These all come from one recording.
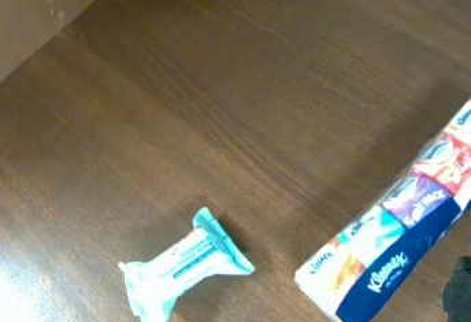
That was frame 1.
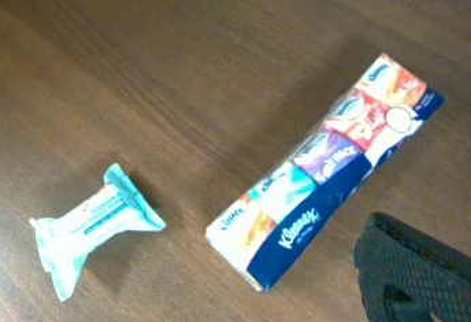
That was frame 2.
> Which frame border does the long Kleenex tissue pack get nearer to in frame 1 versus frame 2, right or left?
right
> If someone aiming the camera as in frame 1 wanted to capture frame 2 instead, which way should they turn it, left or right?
right
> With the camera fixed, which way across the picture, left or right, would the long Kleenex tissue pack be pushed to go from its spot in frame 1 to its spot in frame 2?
left
